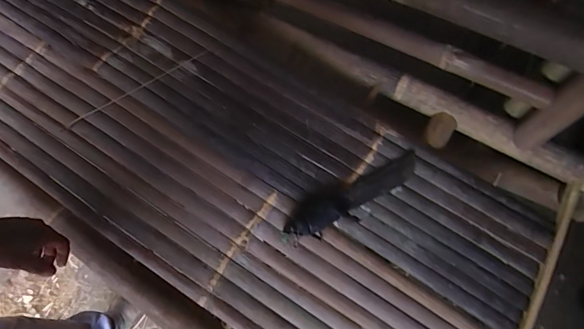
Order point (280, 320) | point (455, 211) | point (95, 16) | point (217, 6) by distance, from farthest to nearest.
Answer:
point (217, 6) → point (95, 16) → point (455, 211) → point (280, 320)

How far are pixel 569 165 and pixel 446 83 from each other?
27.0cm

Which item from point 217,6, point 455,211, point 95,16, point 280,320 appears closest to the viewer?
point 280,320

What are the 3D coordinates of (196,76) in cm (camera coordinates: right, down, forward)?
(-20.1, -18.5, 71.3)

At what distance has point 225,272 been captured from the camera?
1.969 ft

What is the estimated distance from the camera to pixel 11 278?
3.153 feet

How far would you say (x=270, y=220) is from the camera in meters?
0.628

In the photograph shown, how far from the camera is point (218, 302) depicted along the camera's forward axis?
0.586m

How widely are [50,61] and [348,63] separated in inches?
25.18

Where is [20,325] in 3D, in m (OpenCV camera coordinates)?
(-0.518, 0.306, 0.648)

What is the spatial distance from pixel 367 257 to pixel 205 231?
29.5 centimetres

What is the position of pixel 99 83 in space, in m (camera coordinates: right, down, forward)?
(-0.397, -0.166, 0.698)

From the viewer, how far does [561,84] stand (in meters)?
0.537

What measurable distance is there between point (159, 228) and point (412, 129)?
54.9 centimetres

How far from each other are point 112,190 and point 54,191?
0.102 meters

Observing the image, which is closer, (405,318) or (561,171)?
(405,318)

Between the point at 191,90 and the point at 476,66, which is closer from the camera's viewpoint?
the point at 476,66

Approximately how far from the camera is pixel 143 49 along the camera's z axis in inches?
28.51

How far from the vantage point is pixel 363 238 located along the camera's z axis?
62.1 centimetres

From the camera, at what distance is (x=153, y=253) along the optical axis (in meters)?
0.601

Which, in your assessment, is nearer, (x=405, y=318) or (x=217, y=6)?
(x=405, y=318)

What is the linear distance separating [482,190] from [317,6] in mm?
485

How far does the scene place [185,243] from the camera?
0.611m
